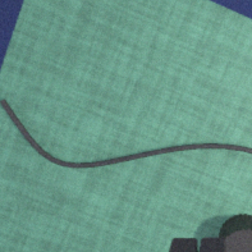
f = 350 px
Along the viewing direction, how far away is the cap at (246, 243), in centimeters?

Around 35.1 cm.

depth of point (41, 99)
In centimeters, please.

Around 39.3 cm.

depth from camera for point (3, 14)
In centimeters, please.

Around 133.4 cm.

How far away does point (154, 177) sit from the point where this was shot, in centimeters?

Around 38.8 cm.

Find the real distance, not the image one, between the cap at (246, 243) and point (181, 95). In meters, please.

Around 0.164 m.

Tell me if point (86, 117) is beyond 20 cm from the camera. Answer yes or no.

Yes.

